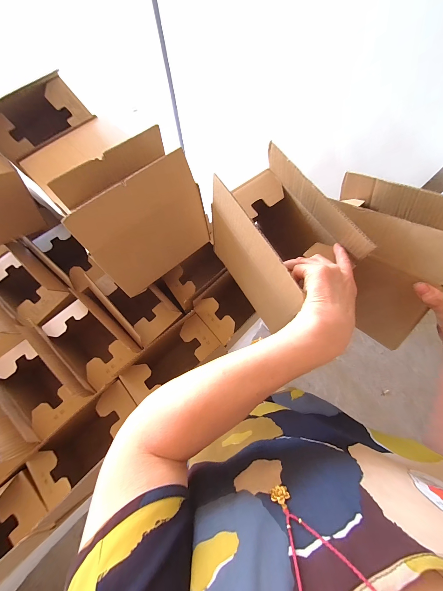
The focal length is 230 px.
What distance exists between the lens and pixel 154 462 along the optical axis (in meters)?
0.20

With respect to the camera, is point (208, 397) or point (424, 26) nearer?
point (208, 397)

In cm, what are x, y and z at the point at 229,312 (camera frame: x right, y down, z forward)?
(1.9, 4.1, 54.2)

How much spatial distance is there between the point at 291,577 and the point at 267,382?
123 mm

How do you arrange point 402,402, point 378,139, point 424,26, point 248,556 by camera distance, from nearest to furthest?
1. point 248,556
2. point 424,26
3. point 378,139
4. point 402,402

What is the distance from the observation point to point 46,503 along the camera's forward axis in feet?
1.45

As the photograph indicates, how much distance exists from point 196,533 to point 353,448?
0.570ft

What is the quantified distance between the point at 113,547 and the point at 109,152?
0.50 m

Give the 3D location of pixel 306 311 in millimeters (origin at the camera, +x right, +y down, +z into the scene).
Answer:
(93, 17, 250)

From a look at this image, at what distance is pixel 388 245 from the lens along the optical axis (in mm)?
334

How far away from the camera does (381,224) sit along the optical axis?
0.33m

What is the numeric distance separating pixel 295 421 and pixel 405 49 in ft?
1.94

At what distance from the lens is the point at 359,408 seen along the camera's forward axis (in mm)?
1264

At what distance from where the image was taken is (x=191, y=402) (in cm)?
21.6

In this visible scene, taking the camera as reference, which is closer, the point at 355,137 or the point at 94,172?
the point at 94,172

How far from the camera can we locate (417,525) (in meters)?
0.16

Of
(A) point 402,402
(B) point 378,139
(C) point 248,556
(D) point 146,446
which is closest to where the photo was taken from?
(C) point 248,556

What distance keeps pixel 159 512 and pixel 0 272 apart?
2.461 feet

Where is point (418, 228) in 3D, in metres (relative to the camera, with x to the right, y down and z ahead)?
(0.253, -0.085, 0.294)

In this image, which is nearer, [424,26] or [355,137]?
[424,26]

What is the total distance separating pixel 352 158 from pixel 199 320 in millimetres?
493

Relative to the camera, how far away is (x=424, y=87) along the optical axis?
0.35 m

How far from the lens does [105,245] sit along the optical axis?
1.237ft
